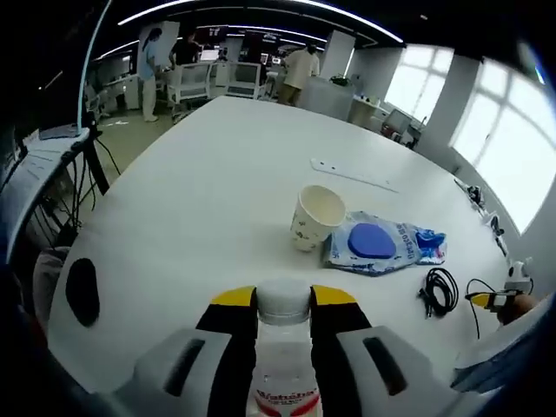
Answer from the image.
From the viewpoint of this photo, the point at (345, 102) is 141 cm away.
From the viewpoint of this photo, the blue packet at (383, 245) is 30 cm away.
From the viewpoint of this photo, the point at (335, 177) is 45 cm away.
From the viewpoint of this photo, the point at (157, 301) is 17 cm away.
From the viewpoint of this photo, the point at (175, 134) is 45 cm away.
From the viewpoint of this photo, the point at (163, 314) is 16 cm away.
